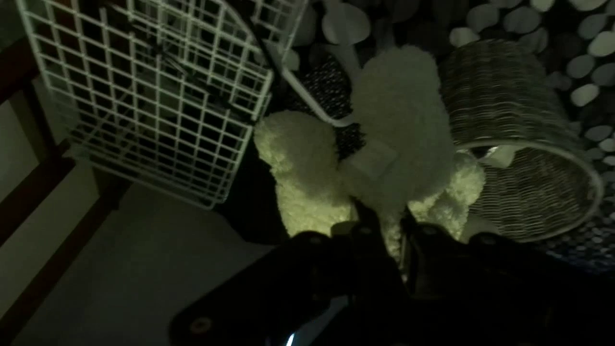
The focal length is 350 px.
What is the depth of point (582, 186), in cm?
52.7
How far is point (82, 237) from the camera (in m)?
1.188
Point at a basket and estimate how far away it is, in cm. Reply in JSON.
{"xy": [499, 96], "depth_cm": 51.5}
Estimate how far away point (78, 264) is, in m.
1.167
